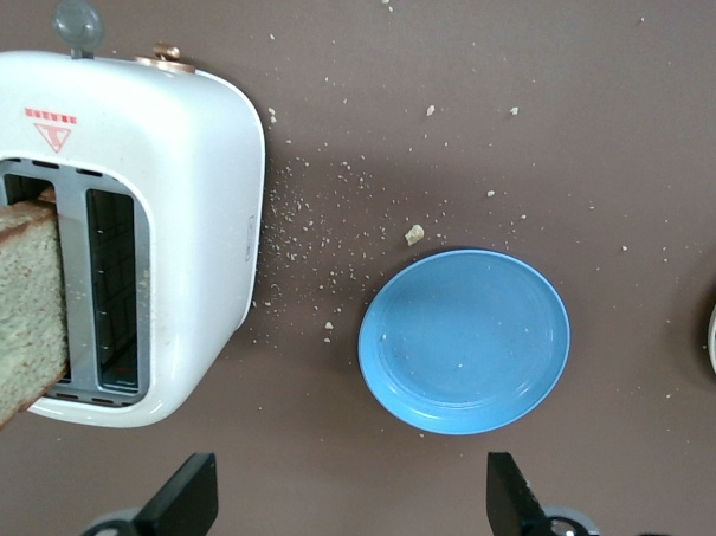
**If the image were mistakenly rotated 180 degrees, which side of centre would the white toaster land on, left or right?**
right

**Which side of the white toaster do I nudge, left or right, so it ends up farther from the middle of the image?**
right

